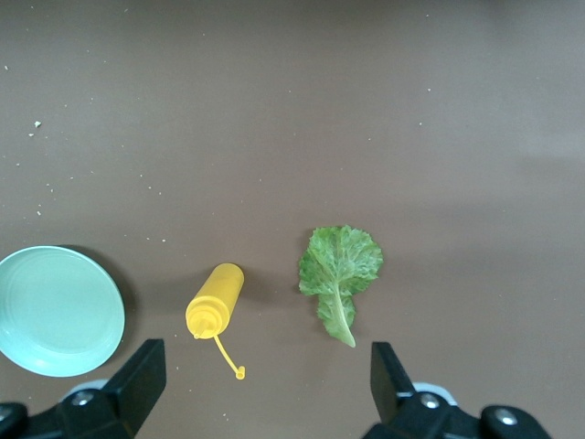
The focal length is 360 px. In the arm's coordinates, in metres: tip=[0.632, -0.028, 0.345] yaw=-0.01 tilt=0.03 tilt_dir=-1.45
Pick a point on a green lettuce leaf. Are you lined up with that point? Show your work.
Green lettuce leaf: at (342, 260)
Going straight down, the gripper lands at: (284, 227)
Offset right in the image ≈ 0.081 m
Offset up in the image ≈ -0.045 m
Image right, in the arm's axes = (cos(yaw), sin(yaw)) = (cos(-0.01), sin(-0.01)) = (1.000, -0.010)
Image up, in the arm's axes = (-sin(yaw), cos(yaw)) = (0.010, 1.000)
Move = offset right * image right + offset up * image up = 0.081 * (1.000, -0.010) + (-0.045) * (0.010, 1.000) = (0.081, -0.046) m
Target = tip + move = (0.632, -0.028) + (0.081, -0.046) = (0.713, -0.074) m
Length of the move = sqrt(0.081^2 + (-0.046)^2) = 0.093 m
Lined up (within 0.02 m)? 0.093 >= 0.02, so no
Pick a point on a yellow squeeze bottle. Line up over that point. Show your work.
Yellow squeeze bottle: at (207, 313)
Going straight down, the gripper lands at: (284, 227)
Offset right in the image ≈ -0.078 m
Offset up in the image ≈ -0.064 m
Image right, in the arm's axes = (cos(yaw), sin(yaw)) = (cos(-0.01), sin(-0.01)) = (1.000, -0.010)
Image up, in the arm's axes = (-sin(yaw), cos(yaw)) = (0.010, 1.000)
Move = offset right * image right + offset up * image up = -0.078 * (1.000, -0.010) + (-0.064) * (0.010, 1.000) = (-0.079, -0.063) m
Target = tip + move = (0.632, -0.028) + (-0.079, -0.063) = (0.553, -0.091) m
Length of the move = sqrt((-0.079)^2 + (-0.063)^2) = 0.101 m
Lined up before the move (within 0.02 m)? 0.101 >= 0.02, so no
